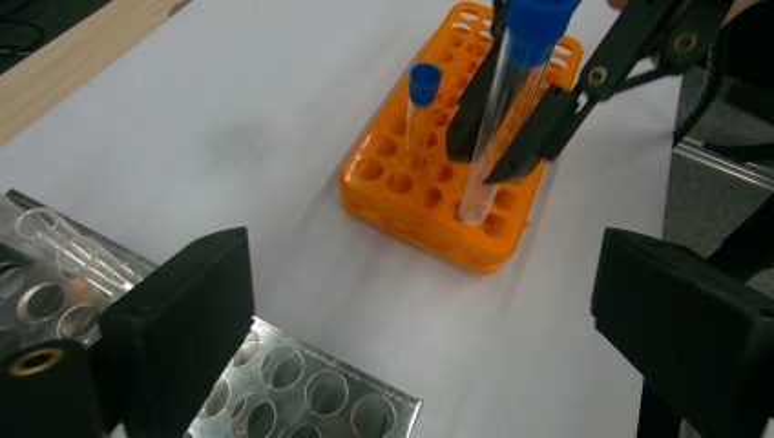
How far should the jaws open to grab the blue cap at (426, 73)? Answer in a sentence.
=> The estimated width of the blue cap at (426, 73) is 1.4 centimeters.
Which lies at the greater depth: the orange rack or the blue-capped tube at (539, 17)? Answer in a sentence.
=> Depth comparison of the orange rack and the blue-capped tube at (539, 17): the farther is the orange rack.
